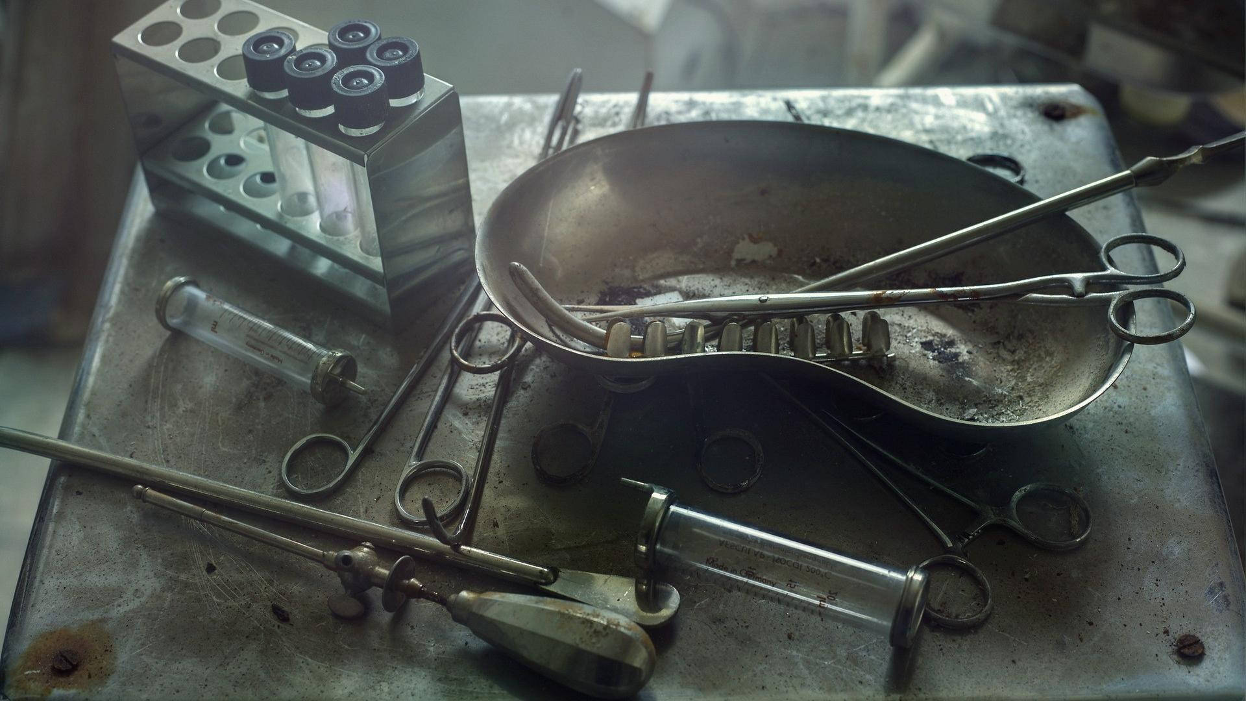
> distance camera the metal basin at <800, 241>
594 millimeters.
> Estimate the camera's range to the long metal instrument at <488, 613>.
452 millimeters.
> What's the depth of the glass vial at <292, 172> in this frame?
575 millimeters.
